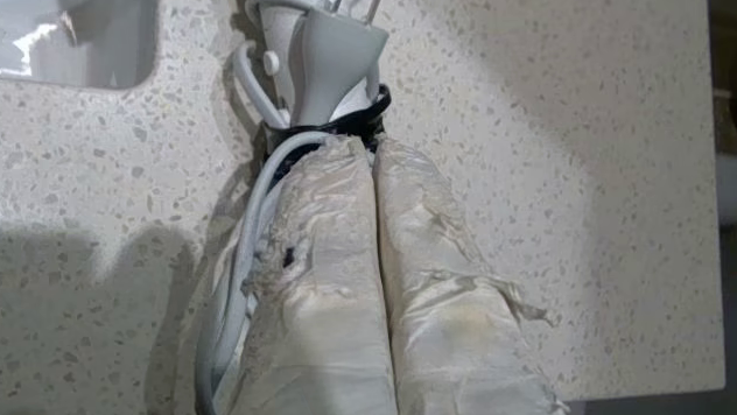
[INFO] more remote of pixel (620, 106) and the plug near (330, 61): pixel (620, 106)
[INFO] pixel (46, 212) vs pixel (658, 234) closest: pixel (46, 212)
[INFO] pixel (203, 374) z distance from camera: 29.4 centimetres
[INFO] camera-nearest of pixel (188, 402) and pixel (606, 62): pixel (188, 402)
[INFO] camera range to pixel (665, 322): 44.0 centimetres
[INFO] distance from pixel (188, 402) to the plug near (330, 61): 14.9 centimetres
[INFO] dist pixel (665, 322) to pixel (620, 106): 12.4 centimetres
